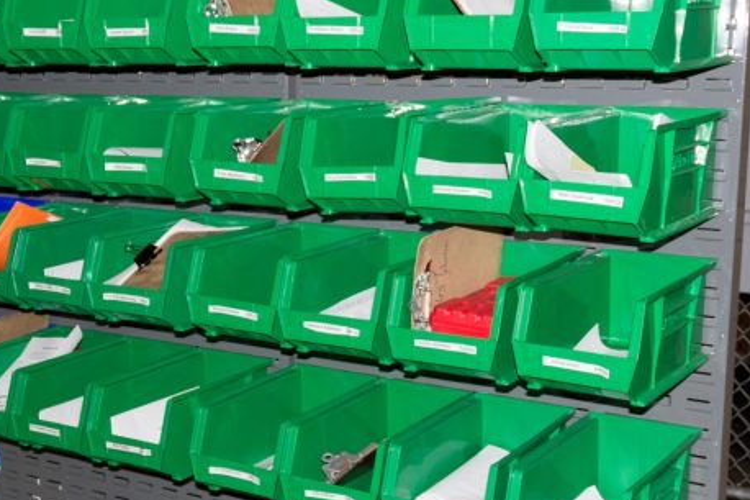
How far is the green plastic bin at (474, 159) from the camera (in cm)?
243.2
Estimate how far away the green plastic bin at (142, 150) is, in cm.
284.4
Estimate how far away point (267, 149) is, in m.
2.703
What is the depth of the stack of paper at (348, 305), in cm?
277.1
